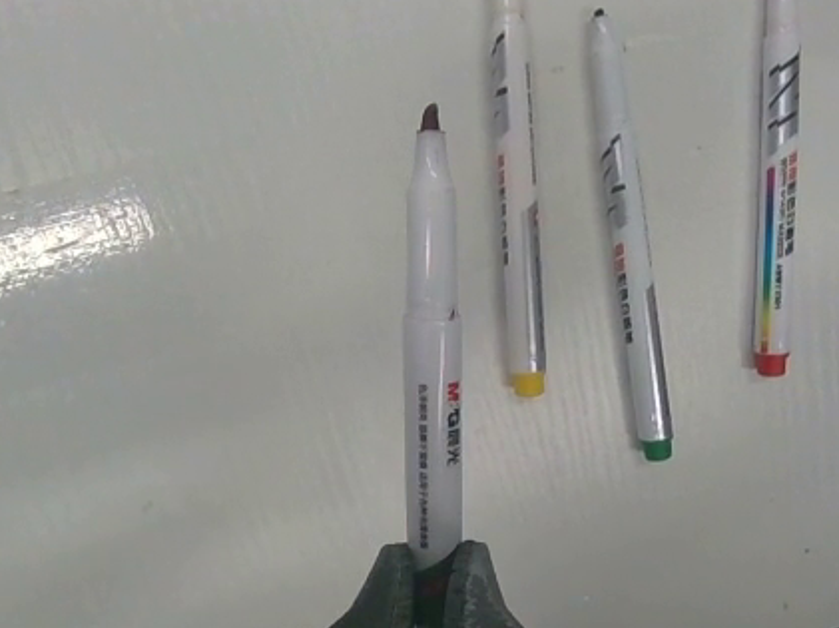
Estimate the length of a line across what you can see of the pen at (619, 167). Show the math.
Physical size: about 12.9 cm
Edge pixels: (599, 10), (657, 459)
Size in the image = sqrt((657 - 599)^2 + (459 - 10)^2) = 453 px
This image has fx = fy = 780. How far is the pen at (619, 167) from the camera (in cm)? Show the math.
Distance from the camera = focal length * physical size / size in the image = 780 * 12.9 / 453 = 22.2 cm
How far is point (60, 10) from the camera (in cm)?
17.9
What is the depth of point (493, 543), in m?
0.246
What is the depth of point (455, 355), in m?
0.124
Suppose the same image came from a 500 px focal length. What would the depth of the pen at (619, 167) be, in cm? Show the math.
Distance from the camera = focal length * physical size / size in the image = 500 * 12.9 / 453 = 14.2 cm
